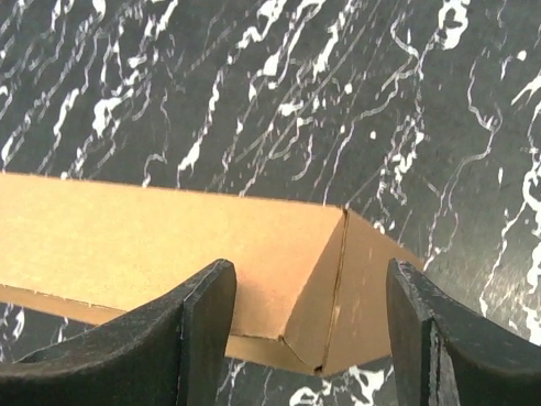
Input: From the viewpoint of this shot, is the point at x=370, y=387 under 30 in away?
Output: yes
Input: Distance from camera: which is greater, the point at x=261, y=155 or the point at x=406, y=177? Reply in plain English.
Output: Seen from the camera, of the point at x=261, y=155 and the point at x=406, y=177 the further one is the point at x=261, y=155.
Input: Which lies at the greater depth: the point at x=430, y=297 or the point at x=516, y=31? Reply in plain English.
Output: Of the point at x=430, y=297 and the point at x=516, y=31, the one sitting further away is the point at x=516, y=31.
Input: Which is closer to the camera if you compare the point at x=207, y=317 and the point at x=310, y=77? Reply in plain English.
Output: For the point at x=207, y=317 versus the point at x=310, y=77, closer to the camera is the point at x=207, y=317.
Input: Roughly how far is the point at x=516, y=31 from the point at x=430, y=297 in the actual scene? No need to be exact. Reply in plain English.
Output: The distance of the point at x=516, y=31 from the point at x=430, y=297 is about 13 in.
